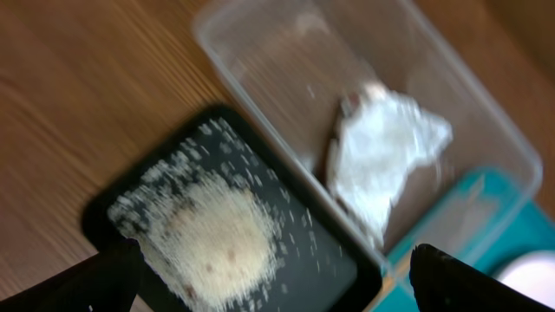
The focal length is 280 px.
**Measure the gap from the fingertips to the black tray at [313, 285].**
The black tray at [313, 285] is 25.2 cm away.

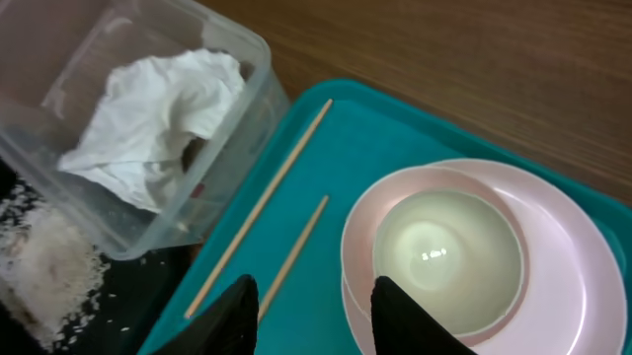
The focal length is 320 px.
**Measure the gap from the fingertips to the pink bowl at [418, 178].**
The pink bowl at [418, 178] is 18.4 cm away.

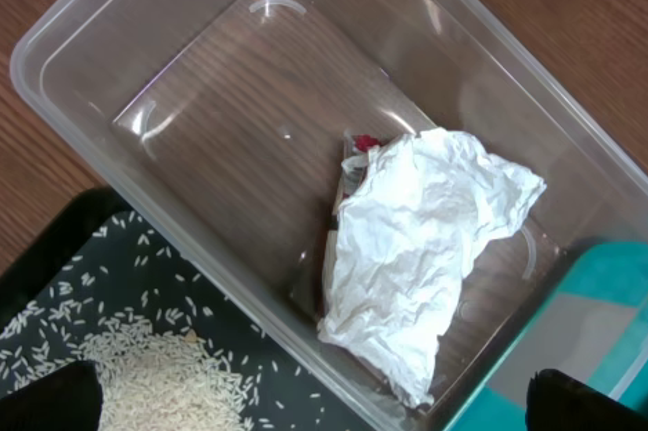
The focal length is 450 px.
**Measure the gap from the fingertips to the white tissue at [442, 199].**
The white tissue at [442, 199] is 20.3 cm away.

